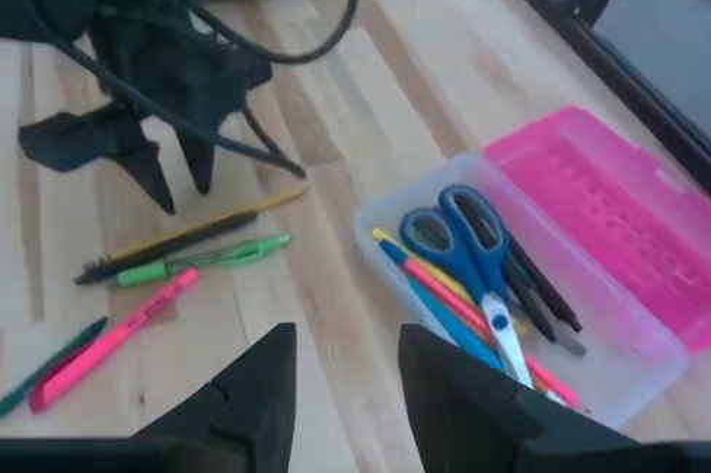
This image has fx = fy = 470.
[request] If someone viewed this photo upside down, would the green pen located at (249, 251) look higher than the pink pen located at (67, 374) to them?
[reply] no
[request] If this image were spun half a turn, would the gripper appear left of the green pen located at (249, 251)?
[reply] yes
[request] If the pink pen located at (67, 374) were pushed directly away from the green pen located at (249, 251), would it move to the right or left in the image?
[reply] left
